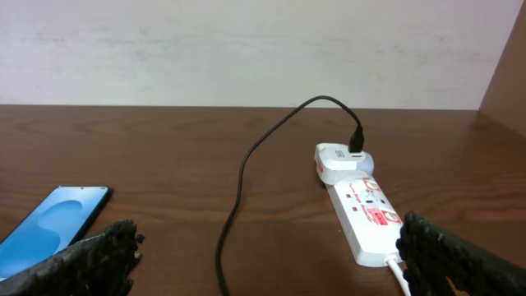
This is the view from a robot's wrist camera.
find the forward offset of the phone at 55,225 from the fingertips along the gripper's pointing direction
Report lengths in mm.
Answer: 161
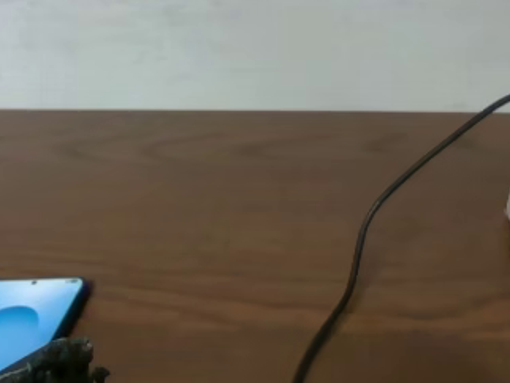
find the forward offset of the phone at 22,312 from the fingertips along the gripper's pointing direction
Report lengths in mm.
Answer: 194
